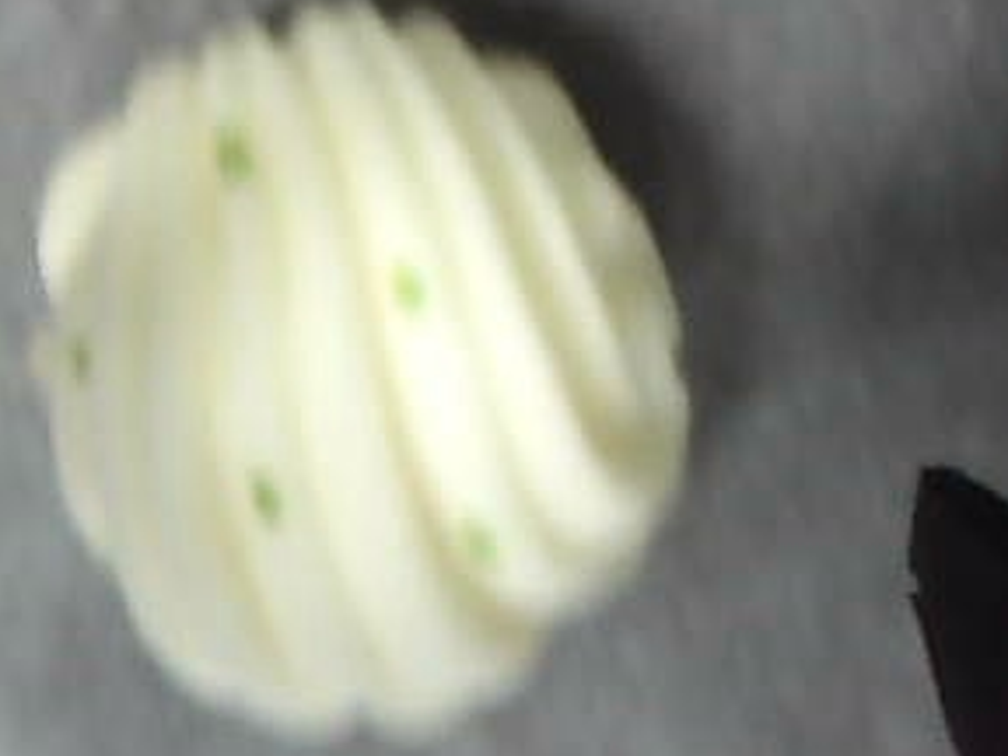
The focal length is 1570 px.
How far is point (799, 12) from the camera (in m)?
0.133
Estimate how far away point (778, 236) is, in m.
0.137
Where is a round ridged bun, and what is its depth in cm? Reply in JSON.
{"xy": [365, 369], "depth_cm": 11.8}
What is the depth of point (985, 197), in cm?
13.3
